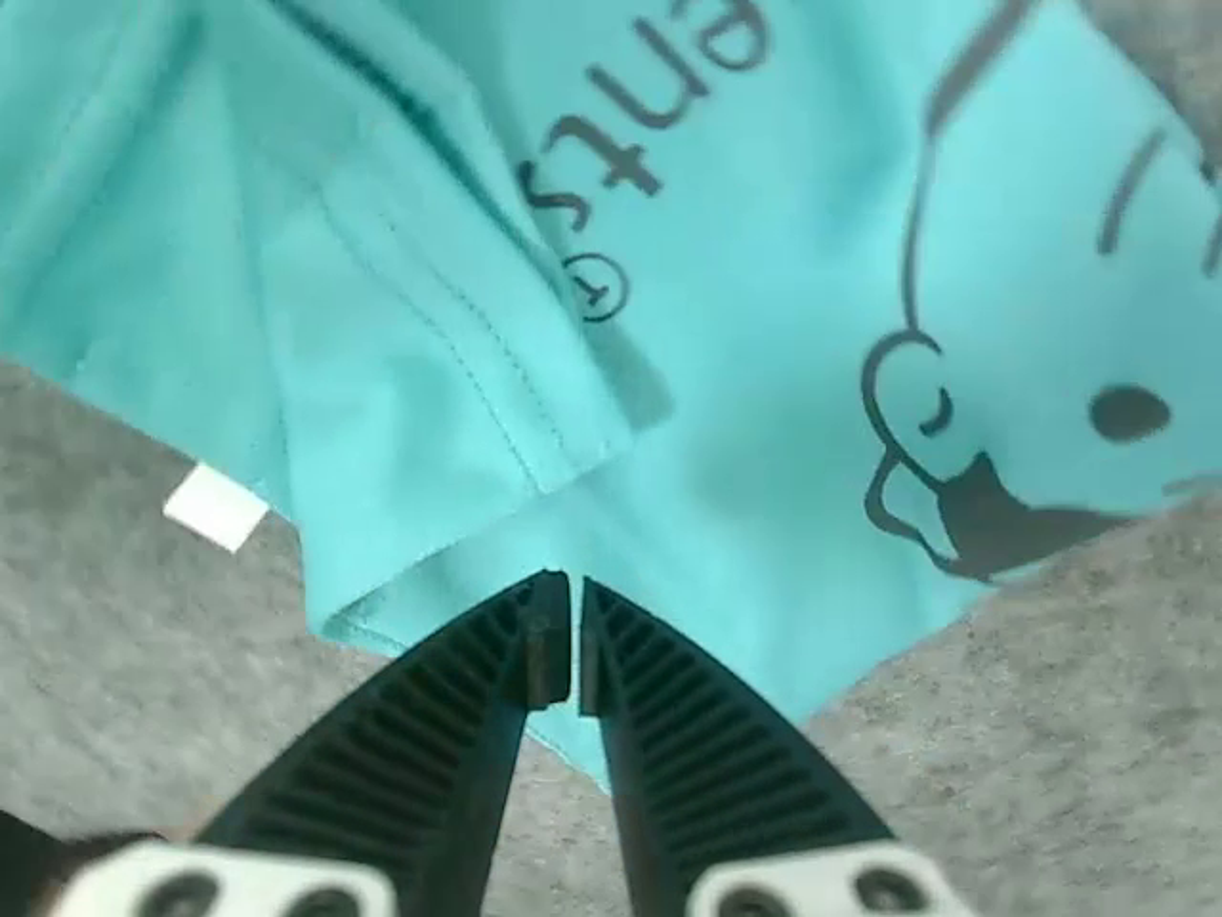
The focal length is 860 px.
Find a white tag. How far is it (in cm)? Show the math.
Position in the image: (214, 509)
Opposite edges: (178, 485), (253, 530)
Apparent size = √((253 − 178)² + (530 − 485)²) = 87 px
True size ≈ 1.8 cm
Distance from the camera = focal length × true size ÷ apparent size = 860 × 1.8 ÷ 87 = 17.8 cm
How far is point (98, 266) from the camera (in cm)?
16.3
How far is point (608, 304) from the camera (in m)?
0.165
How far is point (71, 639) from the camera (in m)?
0.212
